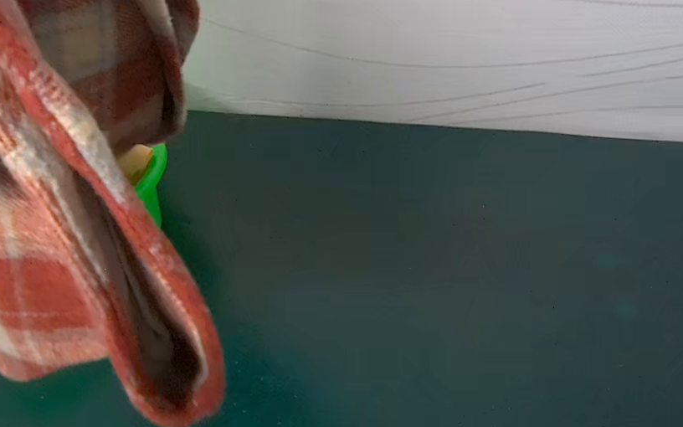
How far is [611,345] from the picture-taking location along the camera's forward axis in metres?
0.468

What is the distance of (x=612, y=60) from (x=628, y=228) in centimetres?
13.6

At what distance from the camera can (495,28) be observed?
545 millimetres

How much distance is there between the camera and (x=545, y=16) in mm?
526

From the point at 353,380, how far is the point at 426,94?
29.5 centimetres

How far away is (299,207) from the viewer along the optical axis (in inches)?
22.79

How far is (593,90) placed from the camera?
1.861ft

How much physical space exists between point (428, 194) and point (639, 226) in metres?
0.168

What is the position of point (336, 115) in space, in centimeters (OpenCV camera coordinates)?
(-1.1, -11.1, 67.2)

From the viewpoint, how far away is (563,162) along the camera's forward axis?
0.584 meters

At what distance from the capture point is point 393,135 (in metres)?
0.631

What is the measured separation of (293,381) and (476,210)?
0.225 meters

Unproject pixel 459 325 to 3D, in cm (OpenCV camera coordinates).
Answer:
(8.7, 8.0, 48.4)

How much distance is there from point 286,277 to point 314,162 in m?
0.141

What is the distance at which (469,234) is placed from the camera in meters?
0.540

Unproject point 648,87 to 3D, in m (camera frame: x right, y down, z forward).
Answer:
(0.258, -0.107, 0.553)

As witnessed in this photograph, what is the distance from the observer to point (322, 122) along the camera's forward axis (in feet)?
2.140
